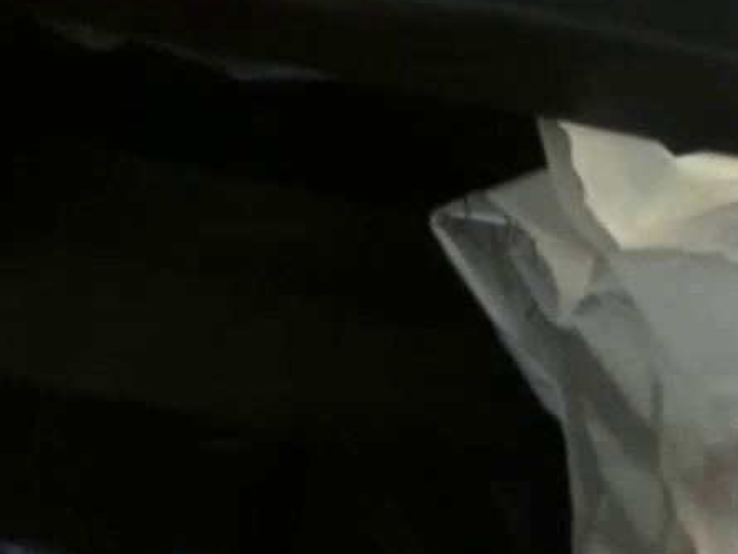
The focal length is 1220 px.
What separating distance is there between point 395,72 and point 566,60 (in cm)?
2.5

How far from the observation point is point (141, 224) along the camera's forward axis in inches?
23.15

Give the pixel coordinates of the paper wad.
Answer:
(718, 407)

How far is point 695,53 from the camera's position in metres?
0.17

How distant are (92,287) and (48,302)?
0.067 feet

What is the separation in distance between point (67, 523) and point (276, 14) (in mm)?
402

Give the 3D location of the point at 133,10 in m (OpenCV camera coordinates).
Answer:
(-0.034, -0.038, 0.179)

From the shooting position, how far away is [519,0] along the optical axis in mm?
167

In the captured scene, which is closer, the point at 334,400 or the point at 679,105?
the point at 679,105

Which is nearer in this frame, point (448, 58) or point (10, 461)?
point (448, 58)

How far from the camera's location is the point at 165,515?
0.53 m

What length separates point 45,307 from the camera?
1.870 ft

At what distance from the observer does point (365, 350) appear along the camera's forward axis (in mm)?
565

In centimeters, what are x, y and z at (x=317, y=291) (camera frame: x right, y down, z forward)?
(-2.4, 0.7, 57.8)

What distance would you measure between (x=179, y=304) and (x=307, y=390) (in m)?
0.07

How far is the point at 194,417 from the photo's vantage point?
552 millimetres

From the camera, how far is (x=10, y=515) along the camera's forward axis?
53.0 centimetres
